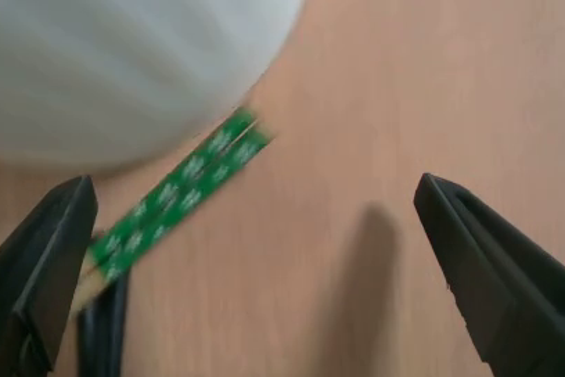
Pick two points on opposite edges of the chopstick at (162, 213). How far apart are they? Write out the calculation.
Actual size: about 1.5 cm
Edge pixels: (145, 195), (174, 227)
Apparent size = sqrt((174 - 145)^2 + (227 - 195)^2) = 43 px
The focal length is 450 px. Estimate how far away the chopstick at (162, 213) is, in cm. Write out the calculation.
Distance = focal length * actual size / apparent size = 450 * 1.5 / 43 = 15.7 cm
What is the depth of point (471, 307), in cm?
10.1
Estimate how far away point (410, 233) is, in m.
0.15
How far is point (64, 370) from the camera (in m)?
0.16
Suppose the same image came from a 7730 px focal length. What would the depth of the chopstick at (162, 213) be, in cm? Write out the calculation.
Distance = focal length * actual size / apparent size = 7730 * 1.5 / 43 = 269.7 cm
